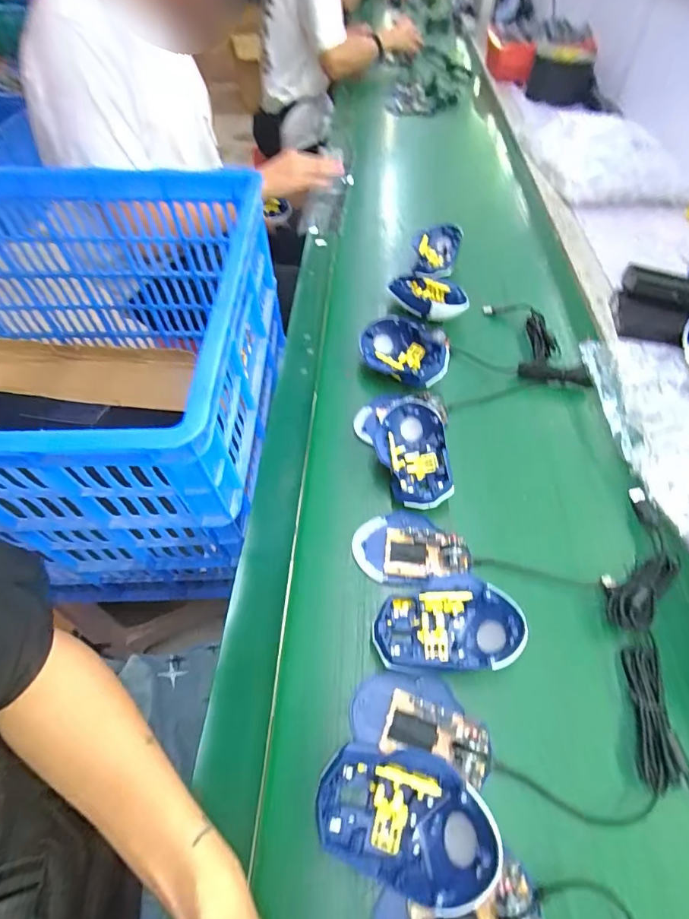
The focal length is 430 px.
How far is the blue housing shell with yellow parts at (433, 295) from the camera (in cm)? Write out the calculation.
Endpoints: (387, 290), (469, 303)
Physical size ≈ 12.2 cm
Apparent size = √((469 - 387)² + (303 - 290)²) = 83 px
Depth = focal length · physical size / apparent size = 430 · 12.2 / 83 = 63.2 cm
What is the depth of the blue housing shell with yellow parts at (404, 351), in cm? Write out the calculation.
Endpoints: (360, 335), (448, 369)
Physical size ≈ 12.2 cm
Apparent size = √((448 - 360)² + (369 - 335)²) = 94 px
Depth = focal length · physical size / apparent size = 430 · 12.2 / 94 = 55.8 cm
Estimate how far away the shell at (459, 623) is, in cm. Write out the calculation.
Endpoints: (372, 628), (528, 628)
Physical size ≈ 13.1 cm
Apparent size = 528 - 372 = 156 px
Depth = focal length · physical size / apparent size = 430 · 13.1 / 156 = 36.1 cm
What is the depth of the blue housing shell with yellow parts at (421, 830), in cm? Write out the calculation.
Endpoints: (322, 773), (502, 869)
Physical size ≈ 13.7 cm
Apparent size = √((502 - 322)² + (869 - 773)²) = 204 px
Depth = focal length · physical size / apparent size = 430 · 13.7 / 204 = 28.9 cm
